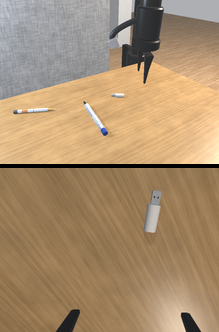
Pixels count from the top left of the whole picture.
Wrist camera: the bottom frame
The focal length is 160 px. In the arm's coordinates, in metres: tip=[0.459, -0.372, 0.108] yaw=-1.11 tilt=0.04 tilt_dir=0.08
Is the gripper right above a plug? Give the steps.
Plug: at (152, 212)
Where the gripper would land: (130, 266)
Offset right in the image ~ 0.020 m
Offset up in the image ~ 0.062 m
Image right, in the arm's axes = (cos(yaw), sin(yaw)) = (cos(-1.11), sin(-1.11)) = (0.445, -0.896)
Image up, in the arm's axes = (-sin(yaw), cos(yaw)) = (0.896, 0.445)
Move = offset right * image right + offset up * image up = 0.020 * (0.445, -0.896) + 0.062 * (0.896, 0.445) = (0.064, 0.010) m
Target = tip + move = (0.459, -0.372) + (0.064, 0.010) = (0.523, -0.362) m
Distance to move = sqrt(0.064**2 + 0.010**2) = 0.065 m
Lined up (within 0.02 m)? 0.065 >= 0.02, so no
